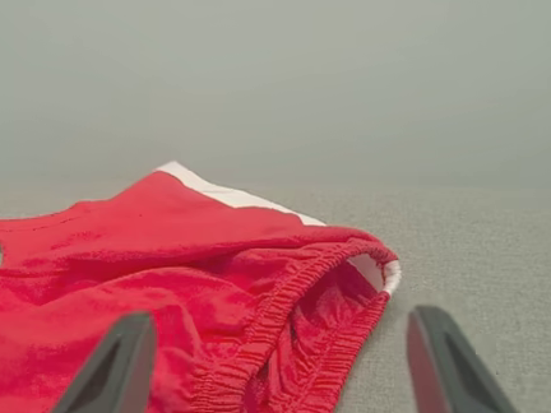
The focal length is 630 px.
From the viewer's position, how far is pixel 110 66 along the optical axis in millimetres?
856

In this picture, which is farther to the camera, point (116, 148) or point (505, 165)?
point (116, 148)

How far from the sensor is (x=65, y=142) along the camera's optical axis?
91.7cm

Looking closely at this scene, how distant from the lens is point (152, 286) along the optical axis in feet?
1.114

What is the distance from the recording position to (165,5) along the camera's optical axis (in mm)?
809

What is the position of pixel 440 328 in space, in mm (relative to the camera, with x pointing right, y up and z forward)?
(27, -20, 103)

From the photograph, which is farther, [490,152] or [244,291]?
[490,152]

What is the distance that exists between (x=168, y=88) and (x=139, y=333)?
78.0 centimetres

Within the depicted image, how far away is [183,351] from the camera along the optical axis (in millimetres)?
277

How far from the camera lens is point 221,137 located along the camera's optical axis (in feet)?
2.811

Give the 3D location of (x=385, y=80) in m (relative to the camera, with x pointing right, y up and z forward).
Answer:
(0.134, 0.151, 0.783)

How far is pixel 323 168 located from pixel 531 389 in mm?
588

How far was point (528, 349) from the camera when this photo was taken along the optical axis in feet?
0.961

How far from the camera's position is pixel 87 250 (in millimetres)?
361

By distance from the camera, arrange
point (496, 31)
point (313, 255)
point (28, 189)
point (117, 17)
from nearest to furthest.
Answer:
point (313, 255) < point (28, 189) < point (496, 31) < point (117, 17)

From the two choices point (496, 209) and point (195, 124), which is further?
point (195, 124)

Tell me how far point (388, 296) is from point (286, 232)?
0.234 ft

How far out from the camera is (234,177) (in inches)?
34.32

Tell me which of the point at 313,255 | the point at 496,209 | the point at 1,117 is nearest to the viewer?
the point at 313,255

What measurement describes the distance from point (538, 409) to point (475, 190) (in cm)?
24.9

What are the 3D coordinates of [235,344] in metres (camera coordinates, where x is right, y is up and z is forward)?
(-0.019, -0.066, 0.293)

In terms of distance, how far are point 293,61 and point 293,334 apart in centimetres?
55.0

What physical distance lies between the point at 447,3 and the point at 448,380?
28.18 inches
